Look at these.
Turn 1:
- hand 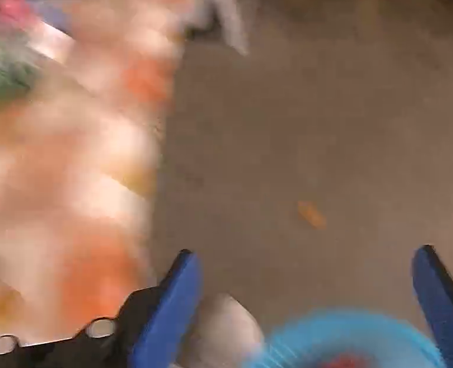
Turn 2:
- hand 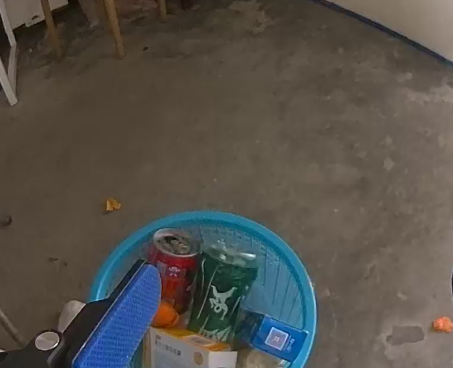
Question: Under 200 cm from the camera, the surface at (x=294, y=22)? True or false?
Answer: true

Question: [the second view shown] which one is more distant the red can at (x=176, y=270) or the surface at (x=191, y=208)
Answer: the surface at (x=191, y=208)

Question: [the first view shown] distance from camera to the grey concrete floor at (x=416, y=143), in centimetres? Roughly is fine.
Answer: 72 cm

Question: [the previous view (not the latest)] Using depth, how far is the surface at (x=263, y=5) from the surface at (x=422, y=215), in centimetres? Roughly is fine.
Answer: 114 cm

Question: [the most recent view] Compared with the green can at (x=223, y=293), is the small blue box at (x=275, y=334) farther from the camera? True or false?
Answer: false

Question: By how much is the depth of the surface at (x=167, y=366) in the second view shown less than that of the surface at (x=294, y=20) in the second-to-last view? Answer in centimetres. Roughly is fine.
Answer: 86 cm

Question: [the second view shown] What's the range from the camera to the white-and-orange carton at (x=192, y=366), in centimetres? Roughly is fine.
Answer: 34 cm

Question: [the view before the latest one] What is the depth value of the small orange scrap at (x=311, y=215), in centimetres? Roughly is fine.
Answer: 69 cm

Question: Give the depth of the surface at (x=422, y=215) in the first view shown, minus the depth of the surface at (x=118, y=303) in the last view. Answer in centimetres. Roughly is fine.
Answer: 52 cm

